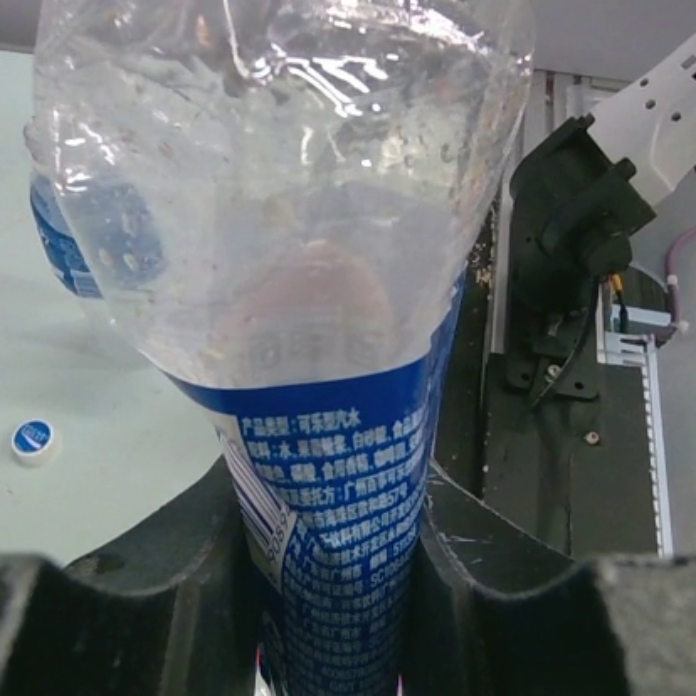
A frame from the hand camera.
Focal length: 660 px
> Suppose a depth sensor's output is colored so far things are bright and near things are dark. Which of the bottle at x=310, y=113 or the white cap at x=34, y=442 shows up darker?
The bottle.
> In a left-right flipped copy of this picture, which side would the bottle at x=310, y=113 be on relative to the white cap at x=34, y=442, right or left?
Left.
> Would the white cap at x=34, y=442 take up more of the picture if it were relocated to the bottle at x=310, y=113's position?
Yes.
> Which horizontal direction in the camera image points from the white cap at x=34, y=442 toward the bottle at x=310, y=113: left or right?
Right.
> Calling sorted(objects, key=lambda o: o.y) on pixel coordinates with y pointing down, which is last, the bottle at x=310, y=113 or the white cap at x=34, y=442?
The white cap.
